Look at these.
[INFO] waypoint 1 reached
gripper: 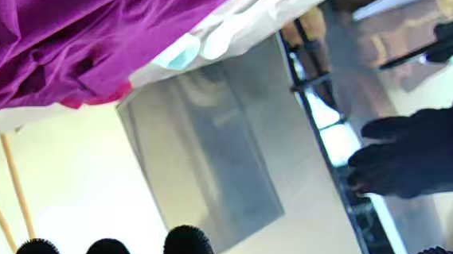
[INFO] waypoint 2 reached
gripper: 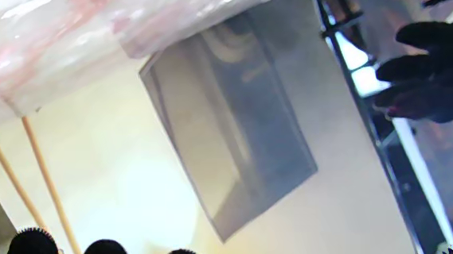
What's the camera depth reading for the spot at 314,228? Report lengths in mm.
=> Roughly 1046 millimeters
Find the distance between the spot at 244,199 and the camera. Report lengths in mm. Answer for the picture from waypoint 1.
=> Roughly 1033 millimeters
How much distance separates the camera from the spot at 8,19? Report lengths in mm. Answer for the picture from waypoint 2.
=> Roughly 252 millimeters
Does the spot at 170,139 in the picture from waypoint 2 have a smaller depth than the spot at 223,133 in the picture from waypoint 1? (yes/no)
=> Yes
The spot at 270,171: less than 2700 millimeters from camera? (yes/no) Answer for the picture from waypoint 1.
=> Yes
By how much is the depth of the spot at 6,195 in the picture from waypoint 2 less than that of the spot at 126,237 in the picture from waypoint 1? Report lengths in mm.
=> 199 millimeters
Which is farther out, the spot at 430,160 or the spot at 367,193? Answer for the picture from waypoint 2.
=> The spot at 430,160
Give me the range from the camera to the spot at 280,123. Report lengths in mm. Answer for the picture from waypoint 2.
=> Roughly 1036 millimeters
